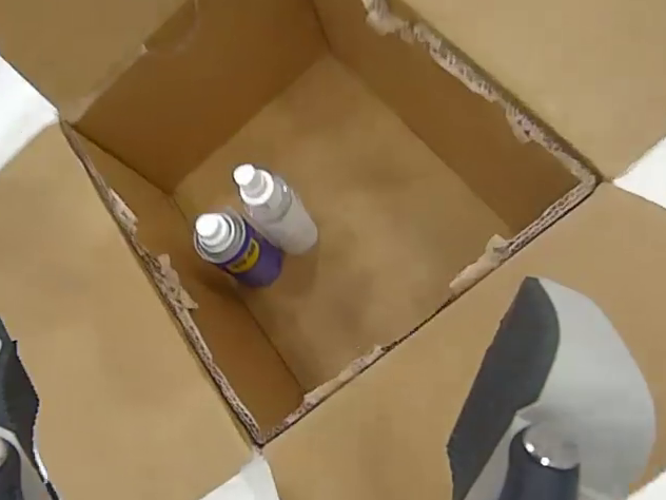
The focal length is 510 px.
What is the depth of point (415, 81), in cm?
37.8
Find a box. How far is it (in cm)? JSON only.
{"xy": [472, 18], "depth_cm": 29.6}
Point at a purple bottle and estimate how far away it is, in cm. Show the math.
Position in the image: (229, 242)
Endpoints: (222, 269), (251, 225)
Size in pixels = √((251 - 222)² + (269 - 225)²) = 53 px
Actual size ≈ 4.1 cm
Depth = focal length × actual size / size in pixels = 510 × 4.1 / 53 = 39.5 cm
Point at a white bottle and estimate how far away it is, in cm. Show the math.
Position in the image: (275, 211)
Endpoints: (251, 223), (294, 193)
Size in pixels = √((294 - 251)² + (223 - 193)²) = 52 px
Actual size ≈ 4.1 cm
Depth = focal length × actual size / size in pixels = 510 × 4.1 / 52 = 40.2 cm
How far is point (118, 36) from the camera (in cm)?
38.8
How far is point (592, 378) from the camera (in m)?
0.083
